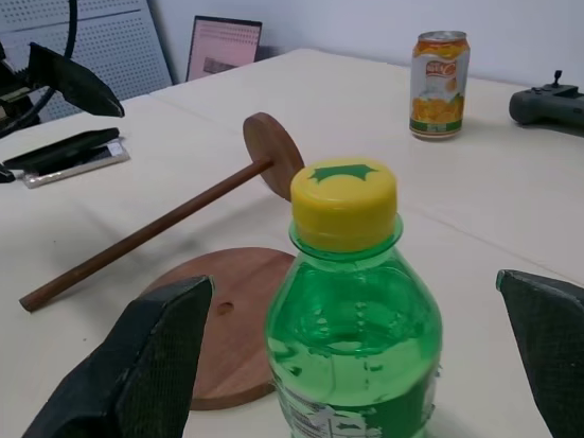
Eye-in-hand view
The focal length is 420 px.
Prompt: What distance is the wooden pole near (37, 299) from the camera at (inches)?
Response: Approx. 12.5 inches.

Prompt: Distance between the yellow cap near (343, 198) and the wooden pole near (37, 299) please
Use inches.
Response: Approx. 12.1 inches.

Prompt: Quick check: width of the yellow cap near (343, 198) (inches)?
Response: Approx. 1.1 inches.

